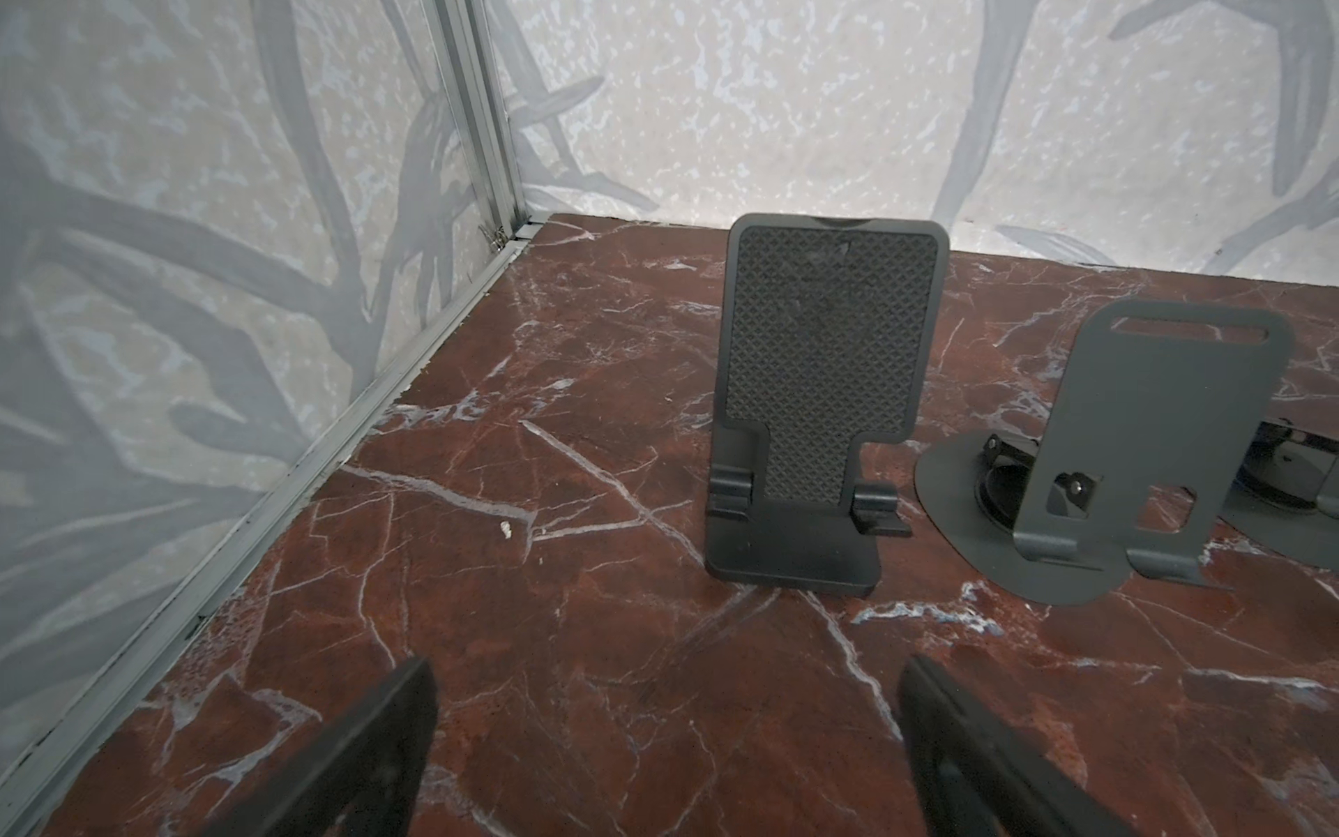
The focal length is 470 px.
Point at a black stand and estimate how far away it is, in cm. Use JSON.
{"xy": [834, 286], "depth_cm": 15.1}
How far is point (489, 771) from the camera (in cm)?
15.2
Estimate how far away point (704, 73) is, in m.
0.360
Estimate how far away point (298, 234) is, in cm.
28.3
